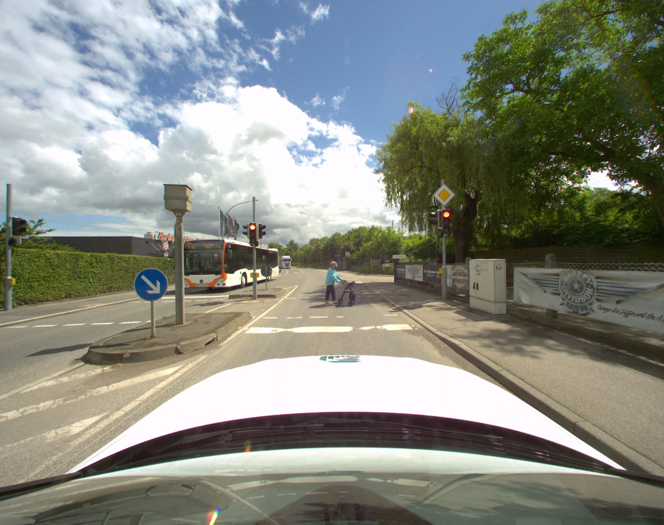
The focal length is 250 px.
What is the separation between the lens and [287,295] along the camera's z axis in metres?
11.5

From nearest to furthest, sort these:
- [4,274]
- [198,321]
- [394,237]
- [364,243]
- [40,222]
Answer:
[198,321] < [4,274] < [40,222] < [394,237] < [364,243]

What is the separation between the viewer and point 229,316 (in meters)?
6.45

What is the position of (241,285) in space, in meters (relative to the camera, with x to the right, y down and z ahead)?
(-6.03, 1.51, 15.77)

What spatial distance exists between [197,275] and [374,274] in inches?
922

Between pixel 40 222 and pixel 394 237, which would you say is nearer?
pixel 40 222

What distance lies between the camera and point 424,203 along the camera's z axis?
16.4 meters

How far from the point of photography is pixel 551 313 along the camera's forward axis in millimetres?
5667

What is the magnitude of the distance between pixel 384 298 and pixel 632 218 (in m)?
14.6

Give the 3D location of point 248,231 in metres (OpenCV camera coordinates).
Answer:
(-3.69, -1.23, 10.37)

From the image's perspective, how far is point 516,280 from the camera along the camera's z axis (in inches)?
231

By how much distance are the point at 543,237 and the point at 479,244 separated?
404 centimetres

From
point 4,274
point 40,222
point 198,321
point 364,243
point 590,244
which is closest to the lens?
point 198,321

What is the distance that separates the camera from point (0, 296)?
834 cm

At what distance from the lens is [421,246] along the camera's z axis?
36.5 meters

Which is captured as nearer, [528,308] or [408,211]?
[528,308]

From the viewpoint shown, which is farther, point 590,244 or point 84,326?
point 590,244

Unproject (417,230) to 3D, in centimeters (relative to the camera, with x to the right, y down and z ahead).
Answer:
(651, -241, 1993)

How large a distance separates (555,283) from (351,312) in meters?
4.77

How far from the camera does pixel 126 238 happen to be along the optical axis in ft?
81.2

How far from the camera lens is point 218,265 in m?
14.7

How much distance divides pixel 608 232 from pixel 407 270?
959 centimetres

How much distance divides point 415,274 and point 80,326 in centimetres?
1267
